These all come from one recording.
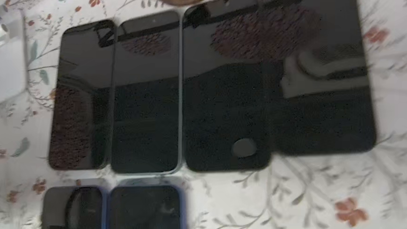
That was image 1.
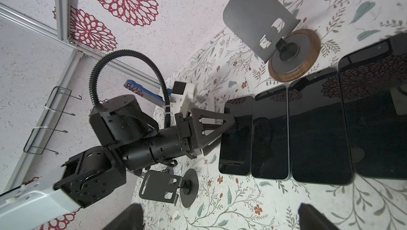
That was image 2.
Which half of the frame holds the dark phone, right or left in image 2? right
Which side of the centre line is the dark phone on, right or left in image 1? left
